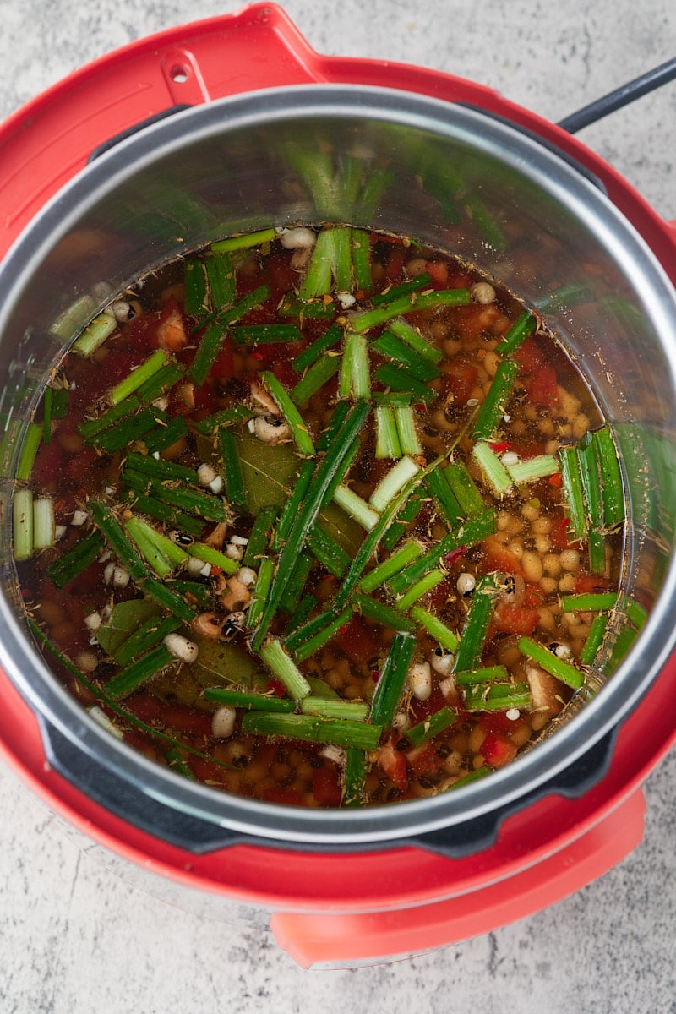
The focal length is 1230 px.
Taking its longest dimension, the chopped green onion at (313, 507) measures about 9.3 centimetres.
The camera is separated from the dark broth by 42.9 centimetres.
To fit around the dark broth, the fingers should spread 21.1 centimetres.
